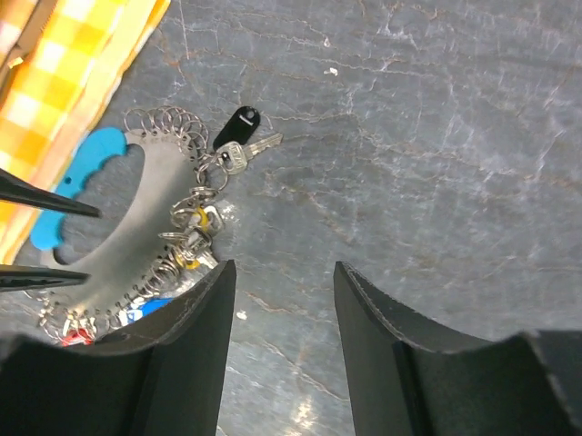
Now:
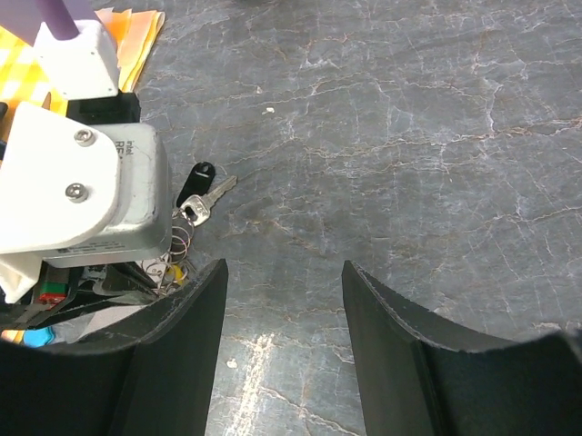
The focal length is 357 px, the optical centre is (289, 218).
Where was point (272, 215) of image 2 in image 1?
[309, 188]
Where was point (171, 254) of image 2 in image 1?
[199, 197]
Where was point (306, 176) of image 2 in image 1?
[352, 159]
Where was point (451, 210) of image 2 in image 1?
[475, 237]
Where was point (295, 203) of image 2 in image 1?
[335, 183]
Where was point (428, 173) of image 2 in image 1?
[467, 197]
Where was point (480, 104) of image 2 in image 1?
[538, 144]
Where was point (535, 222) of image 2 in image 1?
[539, 270]
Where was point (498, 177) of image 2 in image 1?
[526, 221]
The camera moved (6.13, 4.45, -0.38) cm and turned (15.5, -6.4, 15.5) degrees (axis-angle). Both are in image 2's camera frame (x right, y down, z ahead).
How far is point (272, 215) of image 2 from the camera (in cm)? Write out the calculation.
Same point in image 1: (309, 188)
Lens distortion: small
Corrected for the turn = (309, 188) rotated by (-15.5, 6.4, -15.5) degrees = (354, 275)
Parallax in x = 354 - 272 = 82 px
Pixels from centre = 354 - 289 = 65 px
Depth = (focal length * move right - pixels from centre * move ahead) / parallax = (357 * 6.13 - 65 * (-0.38)) / 82 = (2188.41 - (-24.7)) / 82 = 2213.11 / 82 = 27.0 cm
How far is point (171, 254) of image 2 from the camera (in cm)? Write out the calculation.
Same point in image 1: (199, 197)
Lens distortion: small
Corrected for the turn = (199, 197) rotated by (-15.5, 6.4, -15.5) degrees = (249, 313)
Parallax in x = 249 - 171 = 78 px
Pixels from centre = 249 - 289 = -40 px
Depth = (focal length * move right - pixels from centre * move ahead) / parallax = (357 * 6.13 - (-40) * (-0.38)) / 78 = (2188.41 - 15.2) / 78 = 2173.21 / 78 = 27.9 cm
